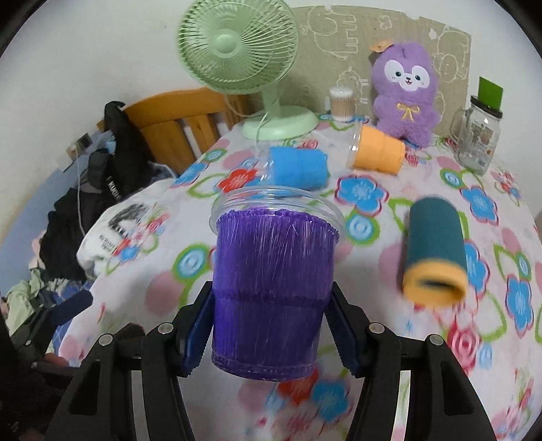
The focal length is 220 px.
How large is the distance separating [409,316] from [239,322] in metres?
0.169

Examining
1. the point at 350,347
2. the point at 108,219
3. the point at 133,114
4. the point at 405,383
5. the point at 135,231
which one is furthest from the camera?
the point at 133,114

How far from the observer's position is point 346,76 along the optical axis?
393 millimetres

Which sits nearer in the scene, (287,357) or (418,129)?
(287,357)

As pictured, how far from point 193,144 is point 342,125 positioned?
568 millimetres

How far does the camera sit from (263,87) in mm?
329

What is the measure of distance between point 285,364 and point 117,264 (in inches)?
12.12

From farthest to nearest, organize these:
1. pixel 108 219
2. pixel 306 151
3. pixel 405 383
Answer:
pixel 108 219 → pixel 306 151 → pixel 405 383

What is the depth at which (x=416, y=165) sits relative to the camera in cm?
29.9

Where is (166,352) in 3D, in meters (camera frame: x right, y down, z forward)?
(-0.038, 0.047, 0.061)

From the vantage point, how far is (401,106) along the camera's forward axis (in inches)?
11.95

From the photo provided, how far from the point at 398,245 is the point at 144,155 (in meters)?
0.967

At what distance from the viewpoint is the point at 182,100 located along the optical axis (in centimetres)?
57.1

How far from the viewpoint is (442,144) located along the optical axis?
0.339 meters

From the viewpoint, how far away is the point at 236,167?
36.9 cm

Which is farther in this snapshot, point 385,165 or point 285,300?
point 385,165

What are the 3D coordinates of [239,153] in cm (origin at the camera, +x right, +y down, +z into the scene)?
(-6.0, -13.0, 40.1)

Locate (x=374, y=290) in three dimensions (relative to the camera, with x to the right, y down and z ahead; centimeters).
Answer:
(10.1, 6.7, 18.3)

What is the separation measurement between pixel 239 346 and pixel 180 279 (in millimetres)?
180

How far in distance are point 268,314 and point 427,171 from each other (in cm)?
35.8

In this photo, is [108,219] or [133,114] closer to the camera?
[108,219]

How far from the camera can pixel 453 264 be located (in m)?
0.124

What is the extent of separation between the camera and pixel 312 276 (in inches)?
3.45
